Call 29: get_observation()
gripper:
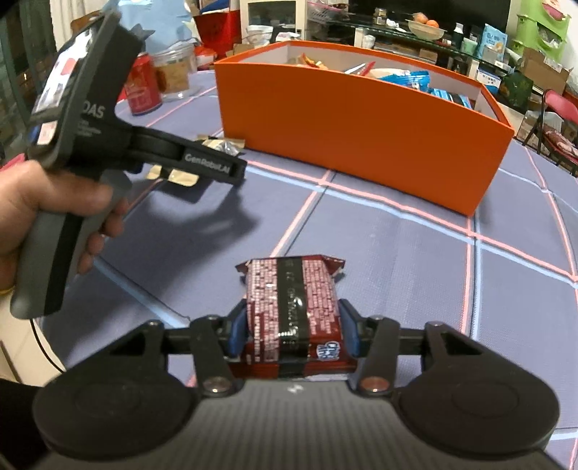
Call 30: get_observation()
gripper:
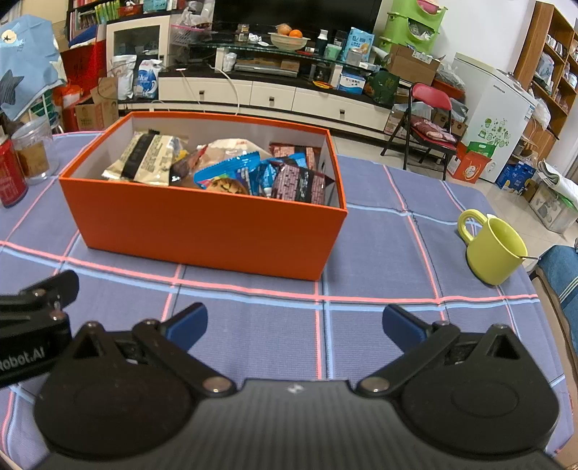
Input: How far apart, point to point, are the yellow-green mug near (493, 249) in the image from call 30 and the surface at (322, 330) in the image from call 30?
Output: About 27.8 cm.
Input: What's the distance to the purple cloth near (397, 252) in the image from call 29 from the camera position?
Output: Approximately 20.1 cm.
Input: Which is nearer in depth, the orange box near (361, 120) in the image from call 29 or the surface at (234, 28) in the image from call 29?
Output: The orange box near (361, 120) in the image from call 29 is nearer.
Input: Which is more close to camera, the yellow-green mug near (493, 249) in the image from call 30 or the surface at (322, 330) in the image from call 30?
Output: Looks like the surface at (322, 330) in the image from call 30.
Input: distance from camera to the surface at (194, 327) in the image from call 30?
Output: It's roughly 10.7 cm from the lens.
